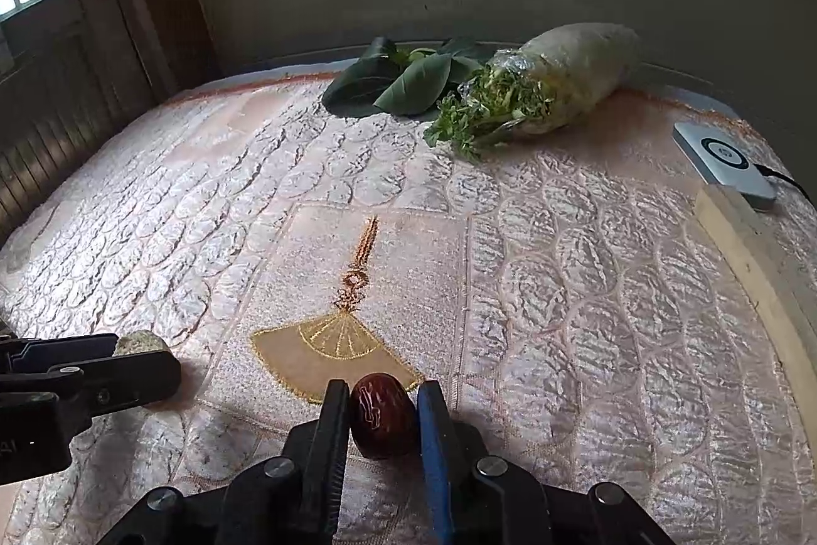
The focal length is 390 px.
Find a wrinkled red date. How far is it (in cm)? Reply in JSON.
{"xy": [384, 420], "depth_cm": 10.8}
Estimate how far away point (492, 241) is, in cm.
18.0
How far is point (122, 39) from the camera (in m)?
0.44
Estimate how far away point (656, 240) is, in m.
0.16
